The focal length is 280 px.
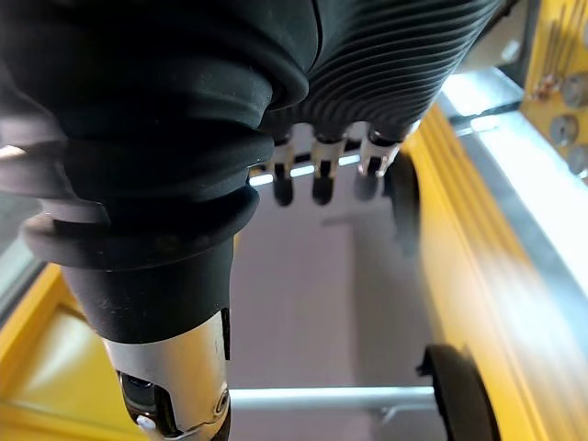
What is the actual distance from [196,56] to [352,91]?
6.3 cm

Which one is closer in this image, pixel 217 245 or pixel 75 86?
pixel 75 86

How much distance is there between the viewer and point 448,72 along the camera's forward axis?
0.090 metres

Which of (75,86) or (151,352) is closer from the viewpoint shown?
(75,86)

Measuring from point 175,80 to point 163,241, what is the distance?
31 mm

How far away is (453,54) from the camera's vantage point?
3.14 inches

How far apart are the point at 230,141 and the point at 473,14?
0.072m

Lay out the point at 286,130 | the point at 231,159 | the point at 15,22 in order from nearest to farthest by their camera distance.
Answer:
the point at 15,22
the point at 231,159
the point at 286,130

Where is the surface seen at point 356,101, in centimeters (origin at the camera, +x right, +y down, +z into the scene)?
(2.6, -4.8, 10.1)

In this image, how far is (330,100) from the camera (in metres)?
0.099

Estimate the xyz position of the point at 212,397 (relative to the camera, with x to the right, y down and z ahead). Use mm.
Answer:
(-26, 59, 99)

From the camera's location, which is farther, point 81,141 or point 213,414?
point 213,414

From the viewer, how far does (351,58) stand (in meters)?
0.079

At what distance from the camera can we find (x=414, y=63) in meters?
0.083

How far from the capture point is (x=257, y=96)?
0.063 meters

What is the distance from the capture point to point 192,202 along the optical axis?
6.1 cm

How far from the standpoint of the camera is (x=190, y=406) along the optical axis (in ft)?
0.308

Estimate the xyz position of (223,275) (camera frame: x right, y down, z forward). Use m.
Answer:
(-0.019, 0.013, 0.083)

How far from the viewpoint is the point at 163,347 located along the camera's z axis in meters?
0.079

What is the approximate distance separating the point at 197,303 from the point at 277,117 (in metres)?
0.074

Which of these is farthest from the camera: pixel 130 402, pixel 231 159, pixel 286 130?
pixel 286 130

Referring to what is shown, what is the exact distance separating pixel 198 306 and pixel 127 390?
0.036m
